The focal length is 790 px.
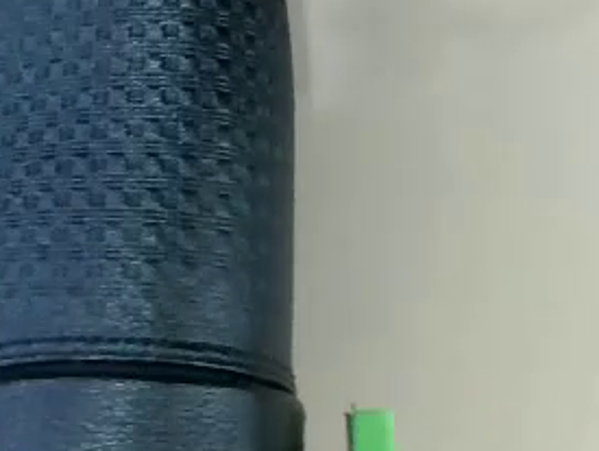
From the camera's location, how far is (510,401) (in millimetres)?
209

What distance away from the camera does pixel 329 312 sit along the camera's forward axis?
20.0cm

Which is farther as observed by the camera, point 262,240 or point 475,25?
point 475,25

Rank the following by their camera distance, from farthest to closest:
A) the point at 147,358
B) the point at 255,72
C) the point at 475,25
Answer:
the point at 475,25, the point at 255,72, the point at 147,358

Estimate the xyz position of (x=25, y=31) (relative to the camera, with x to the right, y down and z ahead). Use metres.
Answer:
(-0.048, -0.034, 0.131)

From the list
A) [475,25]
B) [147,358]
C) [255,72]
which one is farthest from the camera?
[475,25]

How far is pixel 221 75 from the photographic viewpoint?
0.447 ft

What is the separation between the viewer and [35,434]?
113 millimetres

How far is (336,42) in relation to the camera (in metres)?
0.18

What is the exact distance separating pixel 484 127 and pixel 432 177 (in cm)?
1.7

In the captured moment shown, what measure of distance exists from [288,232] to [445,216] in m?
0.06

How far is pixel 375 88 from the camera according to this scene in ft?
0.60

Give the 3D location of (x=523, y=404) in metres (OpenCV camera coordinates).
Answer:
(0.062, 0.049, 0.210)

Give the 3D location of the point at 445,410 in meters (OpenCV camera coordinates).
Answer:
(0.040, 0.050, 0.210)

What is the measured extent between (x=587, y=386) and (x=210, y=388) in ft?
0.43

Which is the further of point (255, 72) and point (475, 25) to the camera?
point (475, 25)

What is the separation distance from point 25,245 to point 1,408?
0.03 m

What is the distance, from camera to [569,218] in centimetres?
19.2

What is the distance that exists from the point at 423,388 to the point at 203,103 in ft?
0.36

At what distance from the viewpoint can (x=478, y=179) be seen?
189mm

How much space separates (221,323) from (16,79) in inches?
2.18

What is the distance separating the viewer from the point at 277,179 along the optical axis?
14.3 centimetres

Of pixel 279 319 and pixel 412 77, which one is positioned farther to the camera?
pixel 412 77
